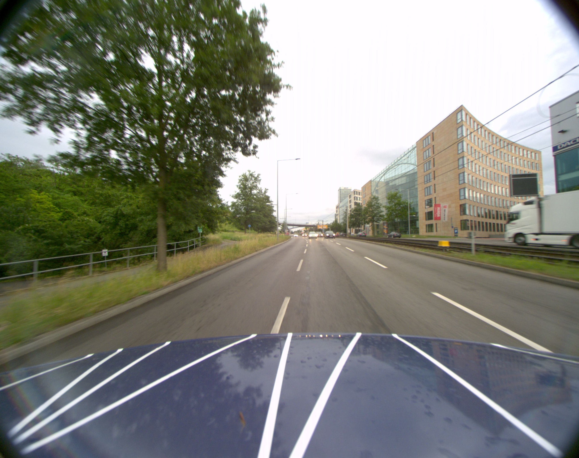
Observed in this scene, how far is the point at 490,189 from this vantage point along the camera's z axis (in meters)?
52.7

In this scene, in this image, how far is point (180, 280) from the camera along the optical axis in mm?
6388

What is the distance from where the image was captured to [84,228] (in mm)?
20439

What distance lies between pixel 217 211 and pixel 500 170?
3015 inches

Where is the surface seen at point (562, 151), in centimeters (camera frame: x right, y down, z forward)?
(3729, -1084, 2791)

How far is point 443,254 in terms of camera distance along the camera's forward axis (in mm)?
10500

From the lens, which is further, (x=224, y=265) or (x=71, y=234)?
(x=71, y=234)

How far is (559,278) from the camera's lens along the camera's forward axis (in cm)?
517

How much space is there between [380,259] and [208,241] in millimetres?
17475

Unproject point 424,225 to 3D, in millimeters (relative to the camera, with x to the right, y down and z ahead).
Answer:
(38221, -1643, 58158)

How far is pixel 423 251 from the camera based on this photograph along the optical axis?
1260 cm

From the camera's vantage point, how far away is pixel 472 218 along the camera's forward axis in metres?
45.1

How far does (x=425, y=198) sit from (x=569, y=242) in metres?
48.4

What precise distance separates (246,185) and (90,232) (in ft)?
84.3

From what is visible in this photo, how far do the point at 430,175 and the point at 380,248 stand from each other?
52.9m

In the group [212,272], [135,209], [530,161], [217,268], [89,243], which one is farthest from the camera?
[530,161]

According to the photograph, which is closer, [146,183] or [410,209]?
[146,183]

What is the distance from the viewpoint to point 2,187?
25.5 m

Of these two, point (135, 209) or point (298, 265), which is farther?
point (135, 209)

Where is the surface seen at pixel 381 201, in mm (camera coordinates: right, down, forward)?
(30503, -9874, 68412)

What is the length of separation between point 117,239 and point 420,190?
69445 millimetres

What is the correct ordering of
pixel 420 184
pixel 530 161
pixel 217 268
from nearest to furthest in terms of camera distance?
pixel 217 268 → pixel 420 184 → pixel 530 161

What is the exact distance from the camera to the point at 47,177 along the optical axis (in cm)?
5044
